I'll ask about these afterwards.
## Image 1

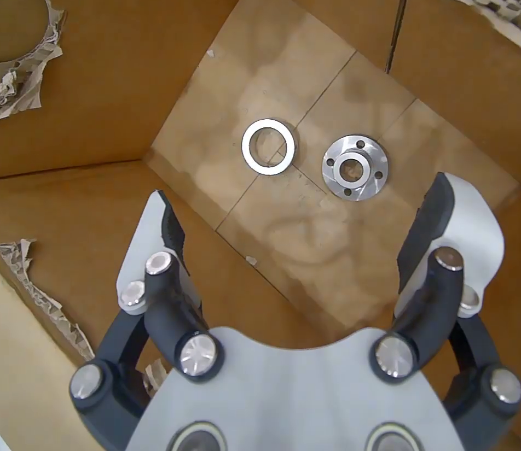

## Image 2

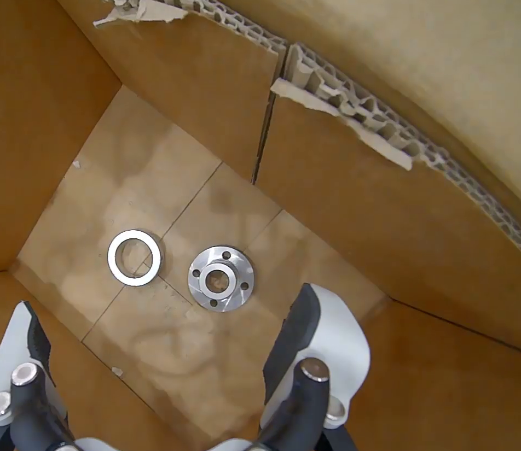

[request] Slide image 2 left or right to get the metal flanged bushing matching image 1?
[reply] right
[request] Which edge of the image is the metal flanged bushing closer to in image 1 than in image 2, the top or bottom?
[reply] top
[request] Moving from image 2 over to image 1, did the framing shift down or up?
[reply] down
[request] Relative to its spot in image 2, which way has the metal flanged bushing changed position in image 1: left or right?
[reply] right
